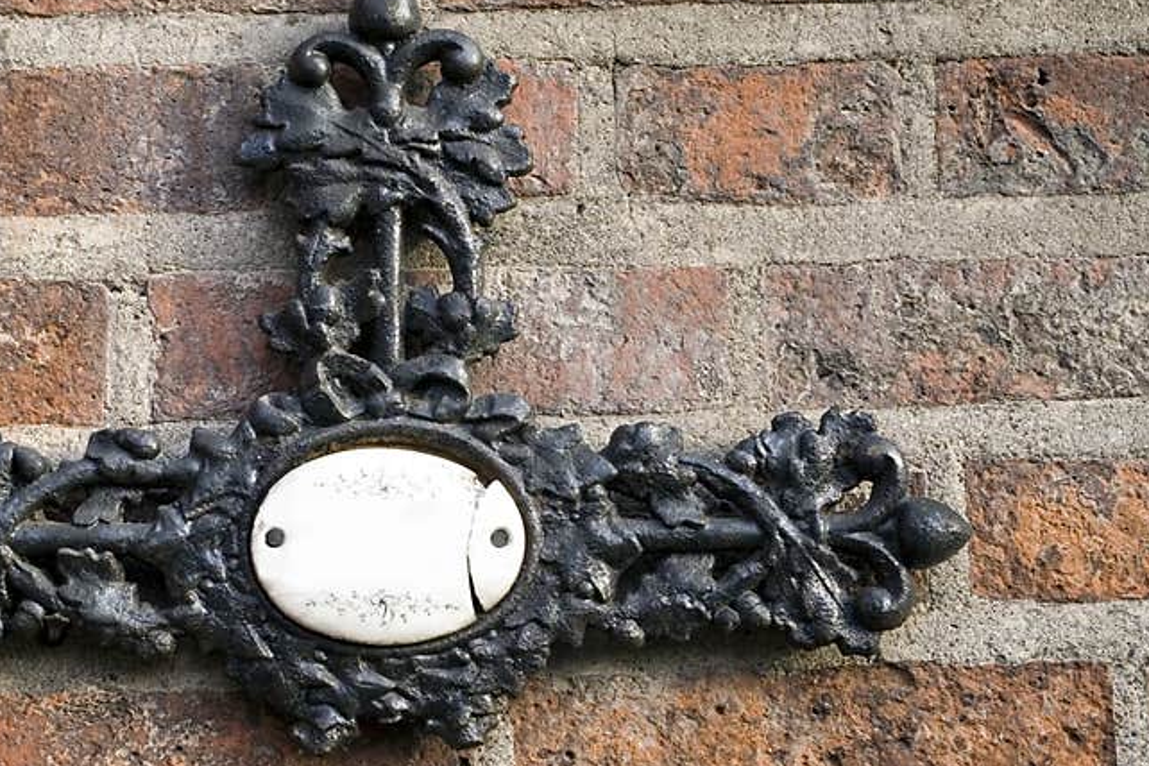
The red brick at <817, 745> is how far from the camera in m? about 1.25m
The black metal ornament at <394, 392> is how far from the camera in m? about 1.25m
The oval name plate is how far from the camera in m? about 1.24m
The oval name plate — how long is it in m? about 0.11m
